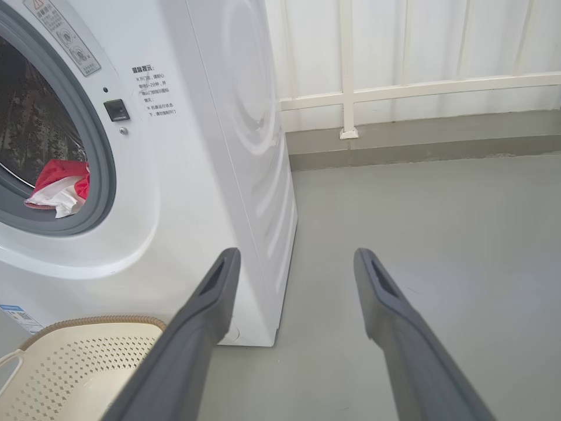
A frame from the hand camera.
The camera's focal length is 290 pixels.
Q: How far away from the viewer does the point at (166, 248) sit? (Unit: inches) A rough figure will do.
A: about 15 in
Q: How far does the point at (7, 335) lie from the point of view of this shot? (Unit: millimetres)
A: about 673 mm
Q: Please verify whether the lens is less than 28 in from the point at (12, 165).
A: yep
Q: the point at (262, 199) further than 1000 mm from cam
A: nope
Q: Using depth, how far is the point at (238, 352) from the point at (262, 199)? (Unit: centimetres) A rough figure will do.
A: about 29 cm
